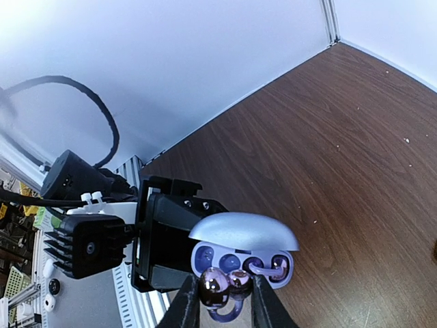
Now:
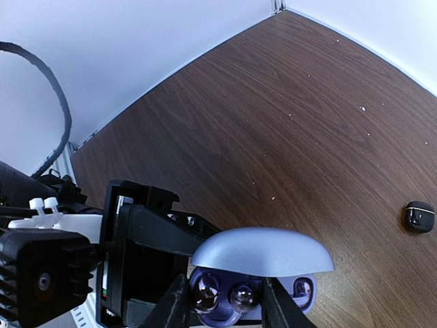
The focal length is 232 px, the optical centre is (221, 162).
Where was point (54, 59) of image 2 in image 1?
[129, 84]
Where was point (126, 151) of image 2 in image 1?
[190, 170]
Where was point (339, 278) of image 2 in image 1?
[365, 301]
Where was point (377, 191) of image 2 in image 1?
[413, 221]
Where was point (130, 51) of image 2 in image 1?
[197, 81]
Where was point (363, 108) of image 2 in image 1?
[407, 140]
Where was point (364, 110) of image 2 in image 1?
[408, 141]
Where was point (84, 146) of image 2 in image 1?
[152, 163]
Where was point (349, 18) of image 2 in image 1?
[397, 49]
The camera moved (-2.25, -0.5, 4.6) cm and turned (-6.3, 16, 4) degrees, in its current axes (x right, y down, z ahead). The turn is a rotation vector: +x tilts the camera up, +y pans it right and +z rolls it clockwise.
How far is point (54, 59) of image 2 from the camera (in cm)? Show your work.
Match in image 1: (129, 84)
Lens distortion: too large to triangulate
Depth by eye ≈ 35.4 cm
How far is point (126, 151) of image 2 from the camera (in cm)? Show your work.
Match in image 1: (190, 170)
Lens distortion: too large to triangulate
Depth by eye ≈ 43.4 cm
